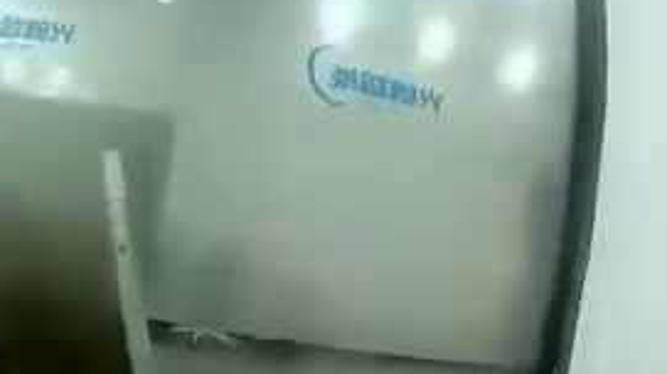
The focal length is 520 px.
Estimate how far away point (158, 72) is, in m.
0.796
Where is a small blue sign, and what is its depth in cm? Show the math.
Location: (338, 77)
Endpoints: (308, 65), (412, 109)
Size in the image = √((412 − 308)² + (109 − 65)²) = 113 px
Actual size ≈ 19.7 cm
Depth = focal length × actual size / size in the image = 520 × 19.7 / 113 = 90.7 cm
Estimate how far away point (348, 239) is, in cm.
88.2
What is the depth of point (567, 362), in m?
0.928
